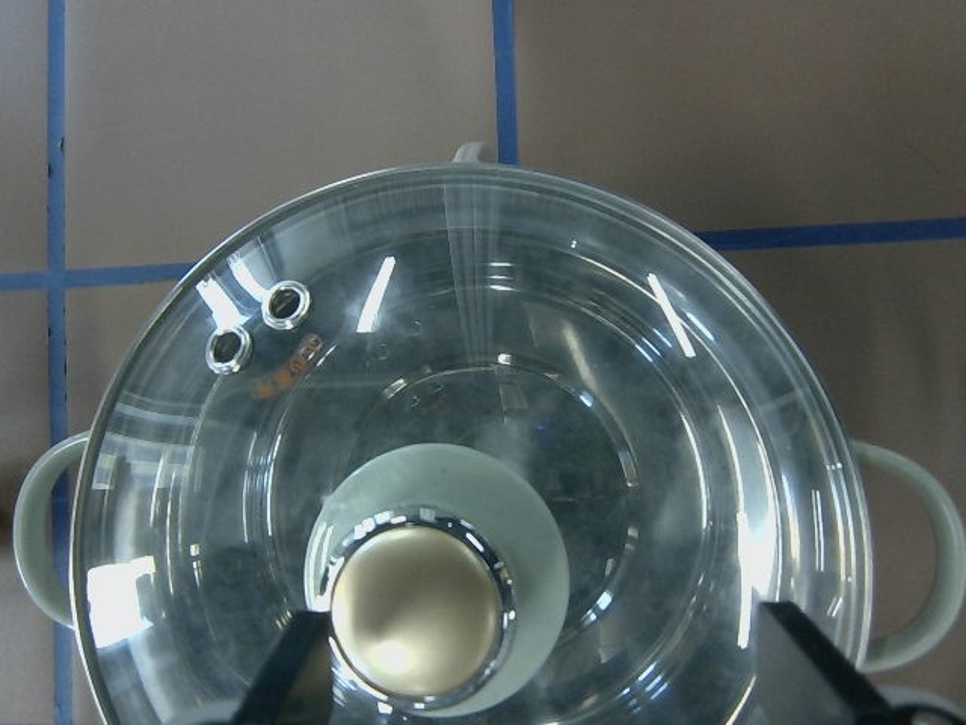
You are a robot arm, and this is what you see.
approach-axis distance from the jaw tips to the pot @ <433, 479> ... 1.4 cm
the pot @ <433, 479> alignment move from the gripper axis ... 2.5 cm to the left, 2.9 cm up
